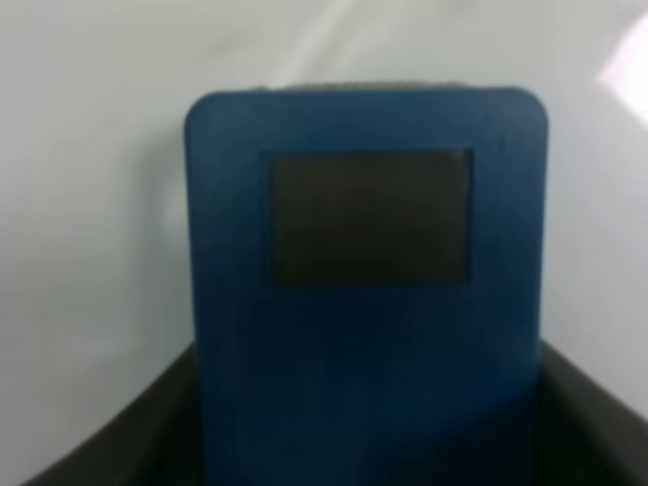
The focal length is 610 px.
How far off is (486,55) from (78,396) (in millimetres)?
129

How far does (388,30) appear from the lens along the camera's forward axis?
147 mm

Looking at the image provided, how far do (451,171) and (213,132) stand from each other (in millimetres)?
33

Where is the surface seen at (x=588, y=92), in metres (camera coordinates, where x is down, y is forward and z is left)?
(-0.037, 0.150, -0.063)

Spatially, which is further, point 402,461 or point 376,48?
point 376,48

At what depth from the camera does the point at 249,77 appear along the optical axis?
14.7 cm

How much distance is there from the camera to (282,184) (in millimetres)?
84

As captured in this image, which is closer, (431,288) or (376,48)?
(431,288)

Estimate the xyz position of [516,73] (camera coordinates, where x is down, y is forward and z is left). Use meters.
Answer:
(-0.042, 0.149, -0.045)

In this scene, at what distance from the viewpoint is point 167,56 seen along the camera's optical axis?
0.146 meters

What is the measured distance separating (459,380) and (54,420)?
109mm

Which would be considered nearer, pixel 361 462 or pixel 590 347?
pixel 361 462

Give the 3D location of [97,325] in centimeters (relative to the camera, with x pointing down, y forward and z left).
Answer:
(1.9, 15.1, 5.6)

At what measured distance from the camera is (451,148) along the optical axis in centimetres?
8.4

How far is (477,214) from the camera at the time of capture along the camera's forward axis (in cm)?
8.6

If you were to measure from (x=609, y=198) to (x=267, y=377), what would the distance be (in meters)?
0.105

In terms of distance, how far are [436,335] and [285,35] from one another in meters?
0.090

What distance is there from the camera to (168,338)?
15.2 centimetres

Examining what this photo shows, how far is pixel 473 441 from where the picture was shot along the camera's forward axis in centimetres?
9.1

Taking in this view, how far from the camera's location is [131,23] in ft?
0.476
